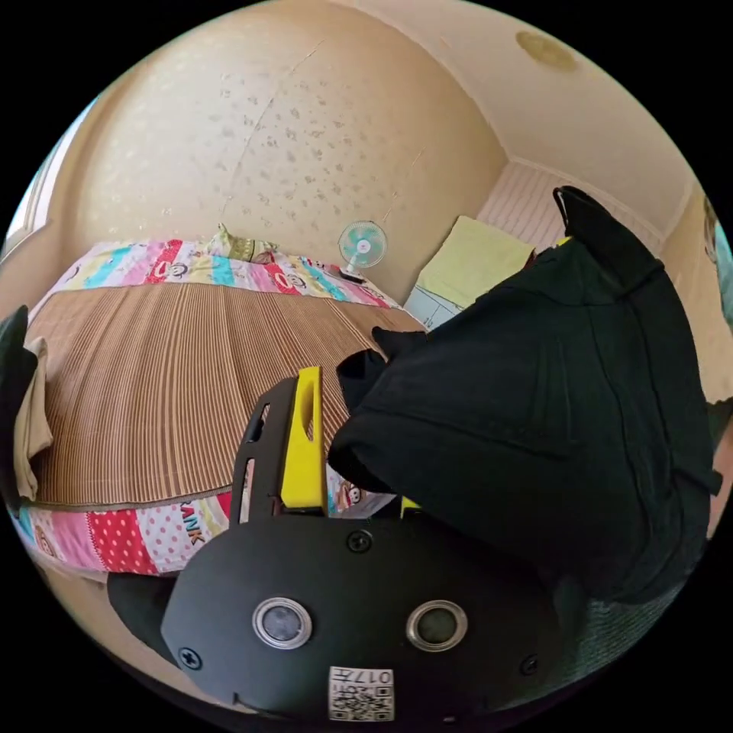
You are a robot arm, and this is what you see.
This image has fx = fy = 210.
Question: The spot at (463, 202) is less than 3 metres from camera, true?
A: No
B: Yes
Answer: B

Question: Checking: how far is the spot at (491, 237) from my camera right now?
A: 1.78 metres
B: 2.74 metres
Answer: A

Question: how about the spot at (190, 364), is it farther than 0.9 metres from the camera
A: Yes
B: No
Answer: B

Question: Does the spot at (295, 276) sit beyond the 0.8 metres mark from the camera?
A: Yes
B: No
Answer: A

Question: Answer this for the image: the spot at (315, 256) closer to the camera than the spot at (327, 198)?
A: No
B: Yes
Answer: A

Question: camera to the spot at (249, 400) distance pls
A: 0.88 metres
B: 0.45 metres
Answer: B

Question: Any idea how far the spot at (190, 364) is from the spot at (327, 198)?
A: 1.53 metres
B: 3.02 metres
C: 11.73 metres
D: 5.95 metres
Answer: A

